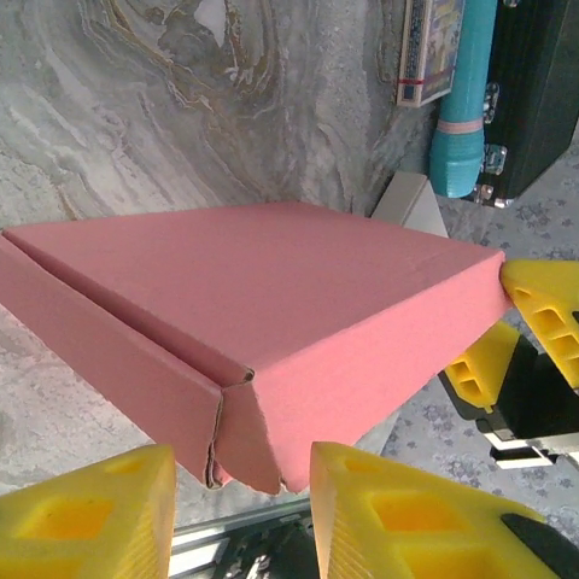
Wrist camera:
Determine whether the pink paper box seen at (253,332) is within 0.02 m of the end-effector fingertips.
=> No
